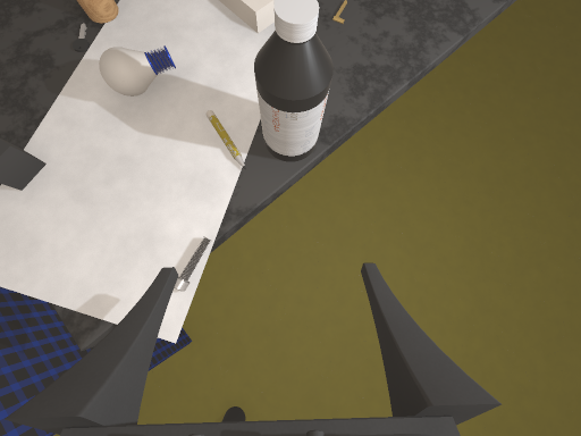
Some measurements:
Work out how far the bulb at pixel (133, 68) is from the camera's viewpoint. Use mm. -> around 280 millimeters
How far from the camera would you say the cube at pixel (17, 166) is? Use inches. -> around 10.5 inches
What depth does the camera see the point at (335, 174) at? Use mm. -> around 1299 millimeters
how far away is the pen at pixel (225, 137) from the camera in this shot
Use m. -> around 0.295 meters
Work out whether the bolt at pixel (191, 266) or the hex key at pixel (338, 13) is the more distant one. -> the hex key
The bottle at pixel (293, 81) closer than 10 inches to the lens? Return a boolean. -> true
